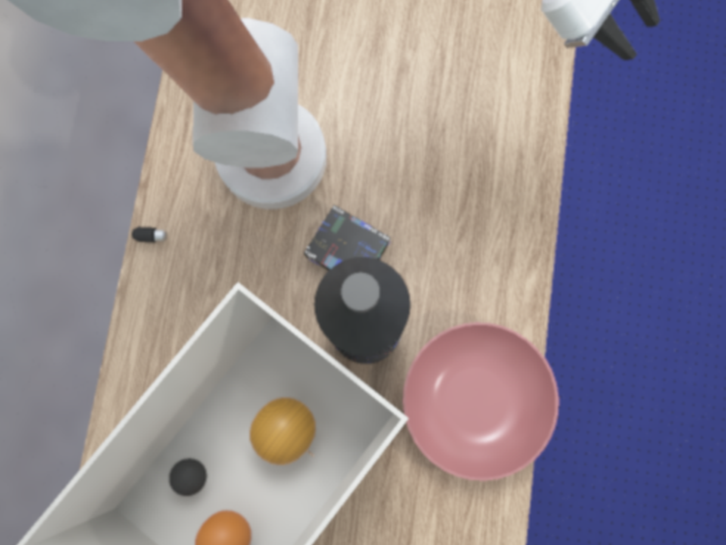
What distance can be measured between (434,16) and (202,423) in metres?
0.61

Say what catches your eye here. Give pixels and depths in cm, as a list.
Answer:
- ball (188, 477): 76.7 cm
- box (344, 240): 82.9 cm
- bottle (363, 309): 52.9 cm

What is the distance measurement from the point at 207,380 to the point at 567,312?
947mm

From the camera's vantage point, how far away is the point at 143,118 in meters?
1.25

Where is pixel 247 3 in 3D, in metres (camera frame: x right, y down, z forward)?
(-0.155, -0.361, 0.918)

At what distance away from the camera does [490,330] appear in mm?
800

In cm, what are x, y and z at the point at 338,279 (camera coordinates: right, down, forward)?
(-2.1, 0.6, 57.9)

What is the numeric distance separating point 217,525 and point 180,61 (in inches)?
19.23

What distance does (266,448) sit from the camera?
0.74 metres

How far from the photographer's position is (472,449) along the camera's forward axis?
2.620ft

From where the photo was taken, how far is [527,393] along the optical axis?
0.81m

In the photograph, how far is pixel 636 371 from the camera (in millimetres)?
1447

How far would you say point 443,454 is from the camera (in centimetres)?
78.5

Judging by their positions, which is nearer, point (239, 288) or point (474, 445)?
point (239, 288)

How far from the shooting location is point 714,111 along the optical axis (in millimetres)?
1550

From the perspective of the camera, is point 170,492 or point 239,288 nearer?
point 239,288

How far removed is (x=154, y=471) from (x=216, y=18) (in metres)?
0.53
